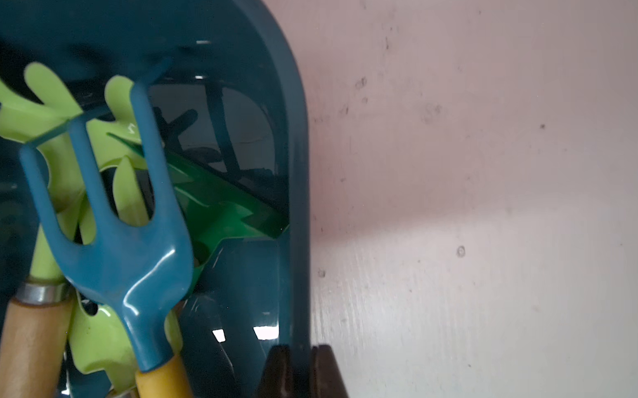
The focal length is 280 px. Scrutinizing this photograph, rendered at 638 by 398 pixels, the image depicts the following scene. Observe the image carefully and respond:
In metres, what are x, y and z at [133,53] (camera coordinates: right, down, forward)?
(-0.078, -0.057, 0.114)

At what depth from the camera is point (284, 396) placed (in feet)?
0.23

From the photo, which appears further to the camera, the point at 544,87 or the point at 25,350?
the point at 544,87

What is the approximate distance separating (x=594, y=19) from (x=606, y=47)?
0.047ft

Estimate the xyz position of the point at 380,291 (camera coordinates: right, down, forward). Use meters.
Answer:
(0.034, 0.049, 0.156)

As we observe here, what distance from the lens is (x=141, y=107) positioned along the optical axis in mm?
101

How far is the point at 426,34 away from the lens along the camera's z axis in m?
0.14

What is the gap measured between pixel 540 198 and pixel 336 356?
0.14m

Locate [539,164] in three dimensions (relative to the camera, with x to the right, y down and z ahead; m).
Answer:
(0.115, -0.017, 0.151)

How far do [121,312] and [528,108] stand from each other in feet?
0.68

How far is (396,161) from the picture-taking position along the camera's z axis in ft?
0.49

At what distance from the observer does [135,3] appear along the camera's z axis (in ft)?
0.29

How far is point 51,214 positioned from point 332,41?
143 millimetres

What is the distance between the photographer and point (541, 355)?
0.16 m

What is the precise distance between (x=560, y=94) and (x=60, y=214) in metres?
0.24

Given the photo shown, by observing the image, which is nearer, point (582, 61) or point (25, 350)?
point (25, 350)

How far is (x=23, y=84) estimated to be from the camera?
0.11m

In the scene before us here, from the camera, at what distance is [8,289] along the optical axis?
0.13 meters

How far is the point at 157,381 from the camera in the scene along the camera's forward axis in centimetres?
11.2

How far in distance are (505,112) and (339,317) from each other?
0.441 ft
